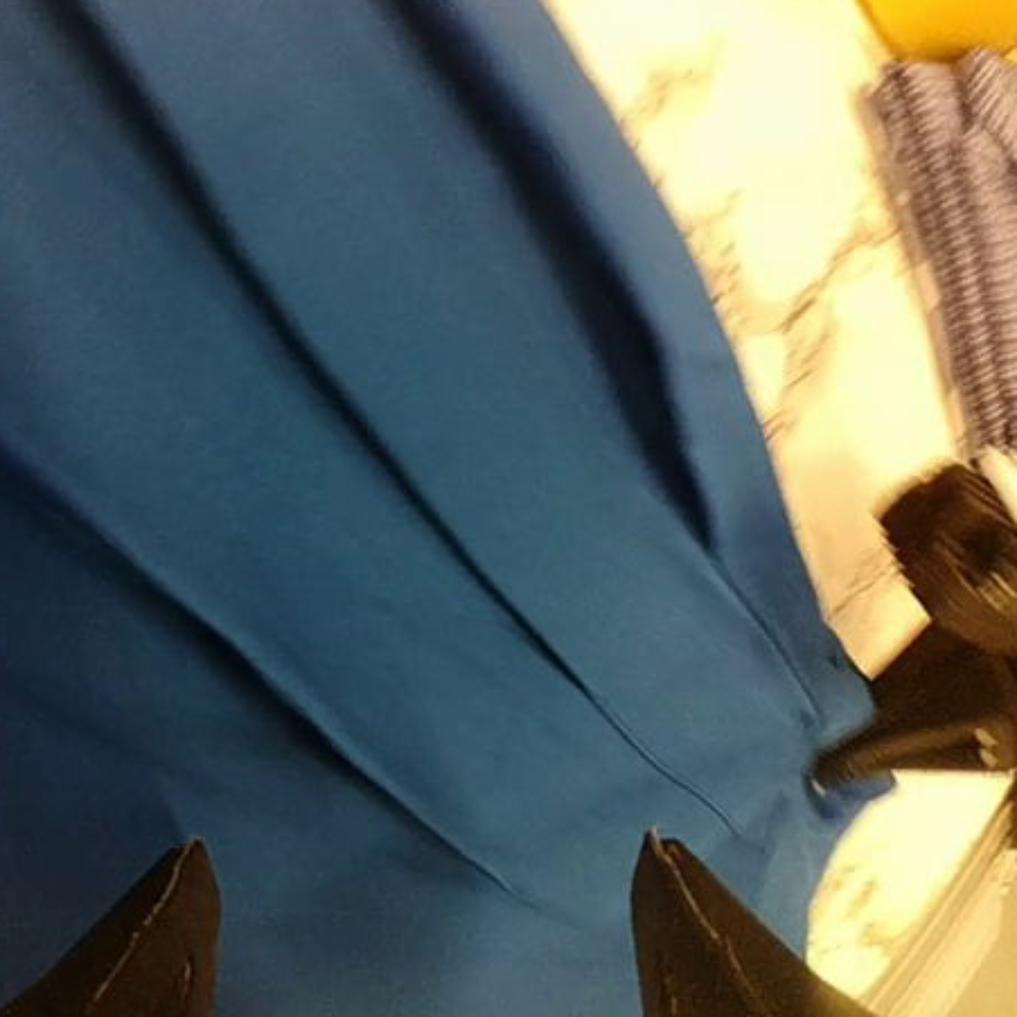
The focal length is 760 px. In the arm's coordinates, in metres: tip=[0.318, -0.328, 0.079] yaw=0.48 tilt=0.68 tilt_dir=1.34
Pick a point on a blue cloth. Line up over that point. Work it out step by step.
Blue cloth: pixel (219, 436)
Where the gripper would land: (280, 765)
Error right in the image: about -0.013 m
Error up in the image: about 0.068 m
Image right, in the arm's axes = (cos(yaw), sin(yaw)) = (cos(0.48), sin(0.48)) = (0.887, 0.462)
Image up, in the arm's axes = (-sin(yaw), cos(yaw)) = (-0.462, 0.887)
Move = error right * image right + error up * image up = -0.013 * (0.887, 0.462) + 0.068 * (-0.462, 0.887) = (-0.043, 0.054) m
Target = tip + move = (0.318, -0.328) + (-0.043, 0.054) = (0.275, -0.274) m
Distance to move = sqrt((-0.043)^2 + 0.054^2) = 0.069 m
Lined up to begin with (within 0.02 m)? 0.069 >= 0.02, so no
